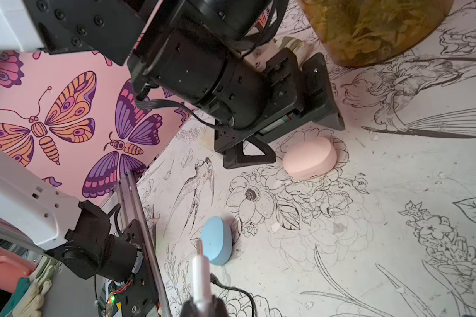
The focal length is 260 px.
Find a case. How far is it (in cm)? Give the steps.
Position in the image: (308, 158)
Opposite edges: (283, 166), (335, 150)
Apparent size = √((335 − 283)² + (166 − 150)²) = 54 px
Real size ≈ 6.3 cm
Depth = focal length × real size ÷ apparent size = 260 × 6.3 ÷ 54 = 30.3 cm
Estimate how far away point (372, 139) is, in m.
0.288
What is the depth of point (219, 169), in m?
0.453
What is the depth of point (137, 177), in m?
0.710
